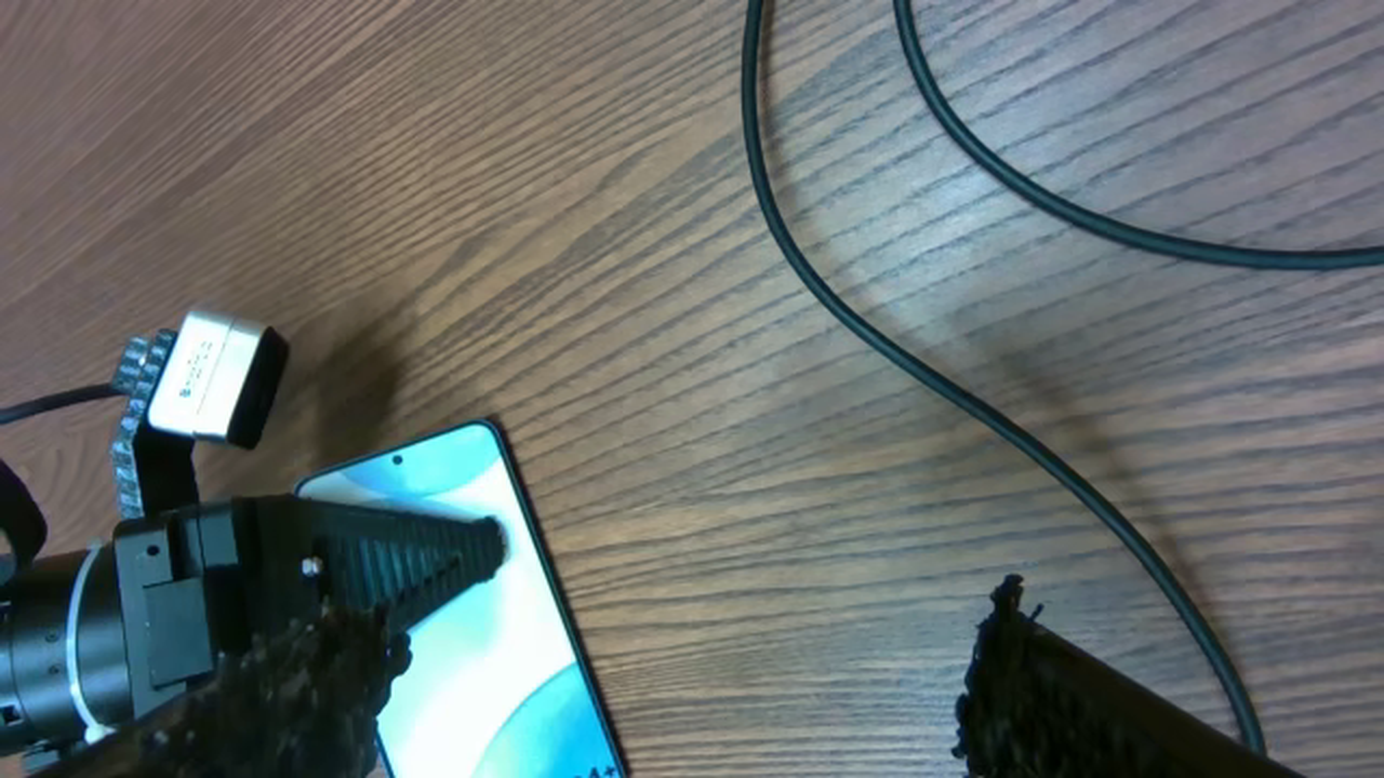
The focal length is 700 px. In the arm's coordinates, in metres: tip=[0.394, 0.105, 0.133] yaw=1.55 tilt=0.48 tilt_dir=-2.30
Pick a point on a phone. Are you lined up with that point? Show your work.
Phone: pixel (491, 714)
Where the gripper would land: (851, 445)
Error right in the picture ≈ -0.135 m
Error up in the picture ≈ -0.119 m
Picture right, in the arm's axes = (cos(yaw), sin(yaw)) = (cos(1.55), sin(1.55)) = (0.021, 1.000)
Picture up, in the arm's axes = (-sin(yaw), cos(yaw)) = (-1.000, 0.021)
Move = error right * picture right + error up * picture up = -0.135 * (0.021, 1.000) + (-0.119) * (-1.000, 0.021) = (0.116, -0.137) m
New position = tip + move = (0.394, 0.105) + (0.116, -0.137) = (0.510, -0.032) m
Length of the move = sqrt(0.116^2 + (-0.137)^2) = 0.180 m
Lined up (within 0.02 m)? 0.180 >= 0.02, so no
